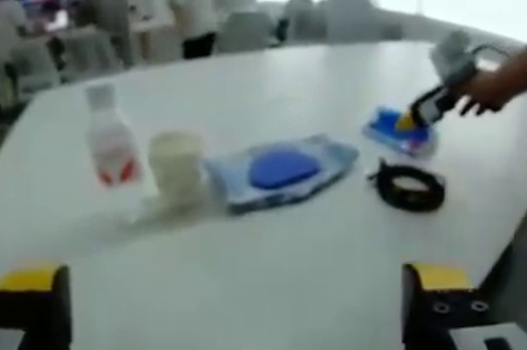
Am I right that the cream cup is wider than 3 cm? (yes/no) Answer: yes
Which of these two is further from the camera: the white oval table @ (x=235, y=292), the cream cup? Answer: the cream cup
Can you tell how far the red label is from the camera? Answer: 31.7 cm
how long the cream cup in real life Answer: 9.9 cm
